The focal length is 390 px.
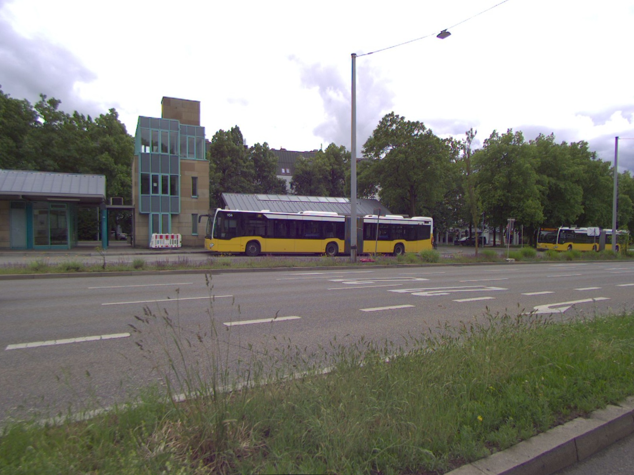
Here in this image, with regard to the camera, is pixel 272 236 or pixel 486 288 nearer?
pixel 486 288

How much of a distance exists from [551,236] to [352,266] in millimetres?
39212

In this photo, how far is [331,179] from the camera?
6316 centimetres

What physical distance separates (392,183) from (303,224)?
15438 mm

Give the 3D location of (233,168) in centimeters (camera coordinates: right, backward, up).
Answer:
(-1206, -5593, 965)

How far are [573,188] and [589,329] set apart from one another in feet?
186

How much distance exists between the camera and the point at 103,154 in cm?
4084

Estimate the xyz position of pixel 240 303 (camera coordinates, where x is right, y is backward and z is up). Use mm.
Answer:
(-1647, -8262, -1361)

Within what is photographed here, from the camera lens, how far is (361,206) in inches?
1476

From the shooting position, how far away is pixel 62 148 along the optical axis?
3883 cm

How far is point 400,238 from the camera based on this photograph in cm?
3097

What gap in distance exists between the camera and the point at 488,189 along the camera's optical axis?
173 ft

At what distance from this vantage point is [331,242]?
28.1 m

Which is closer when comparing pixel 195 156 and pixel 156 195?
pixel 156 195

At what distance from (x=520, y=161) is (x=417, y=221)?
28.5m

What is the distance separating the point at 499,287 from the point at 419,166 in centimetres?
3215

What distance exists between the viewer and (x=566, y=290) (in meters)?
11.8

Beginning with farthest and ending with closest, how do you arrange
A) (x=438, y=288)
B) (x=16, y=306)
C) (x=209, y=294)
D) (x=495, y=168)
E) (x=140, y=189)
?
(x=495, y=168)
(x=140, y=189)
(x=438, y=288)
(x=209, y=294)
(x=16, y=306)

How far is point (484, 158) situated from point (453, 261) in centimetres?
3580

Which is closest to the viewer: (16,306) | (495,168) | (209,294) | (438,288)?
(16,306)

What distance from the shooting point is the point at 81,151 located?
43678mm

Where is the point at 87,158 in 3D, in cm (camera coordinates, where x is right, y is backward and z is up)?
(-2461, -4075, 815)
